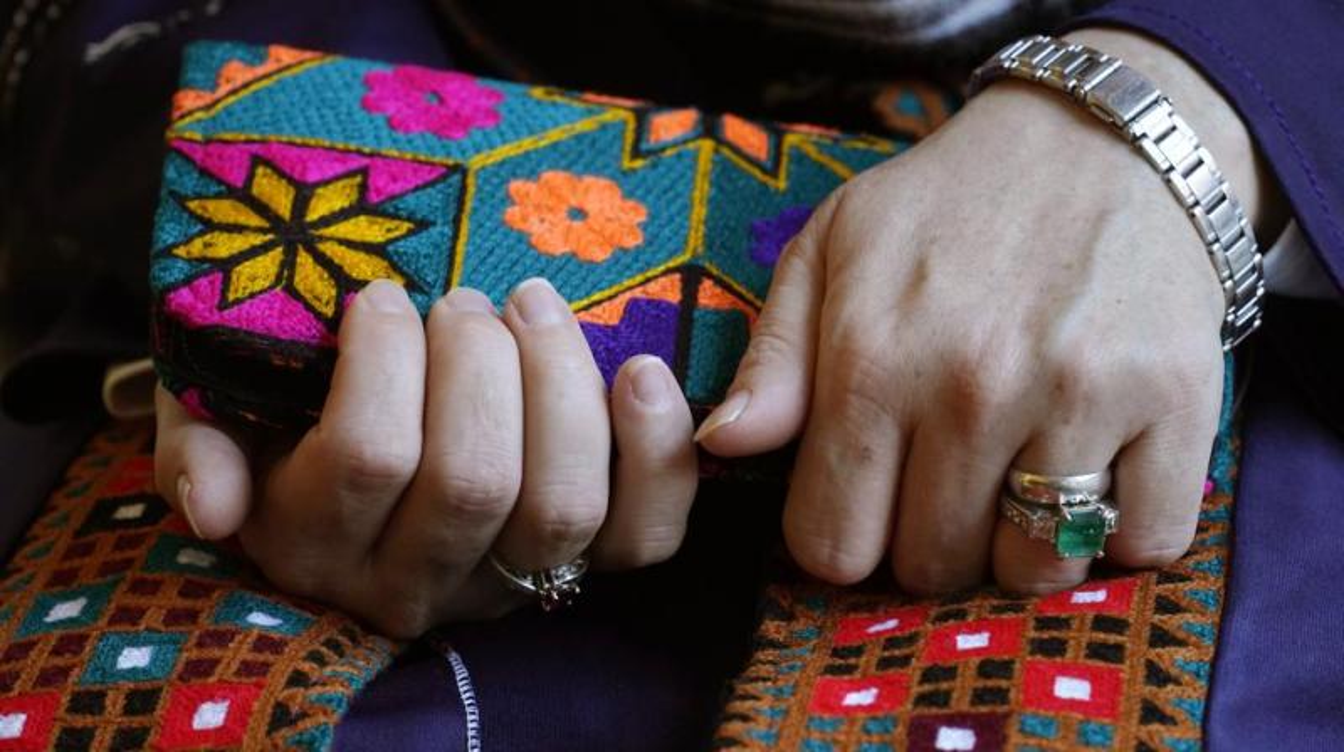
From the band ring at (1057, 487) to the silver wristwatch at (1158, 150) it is 0.072 m.
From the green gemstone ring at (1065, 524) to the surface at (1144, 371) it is 0.032 m.
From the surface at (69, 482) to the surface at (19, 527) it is 0.017 m.
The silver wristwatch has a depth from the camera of 0.408 m.
